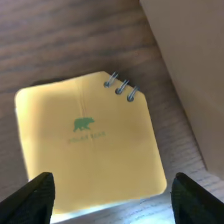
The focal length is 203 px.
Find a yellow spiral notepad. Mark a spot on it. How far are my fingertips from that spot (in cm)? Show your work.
Where the fingertips would meet: at (109, 183), depth ≈ 9.5 cm
Yellow spiral notepad: at (91, 140), depth ≈ 12.2 cm
Forward = object depth - fingertip depth = 12.2 - 9.5 = 2.7 cm
Right of the fingertips ≈ -1.1 cm
Down from the fingertips ≈ -1.7 cm
Straight-line distance = √(forward² + right² + down²) = √(2.7² + (-1.1)² + (-1.7)²) = 3.4 cm
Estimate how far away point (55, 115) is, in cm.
12.5
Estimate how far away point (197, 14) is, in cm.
8.3
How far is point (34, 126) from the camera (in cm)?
12.5
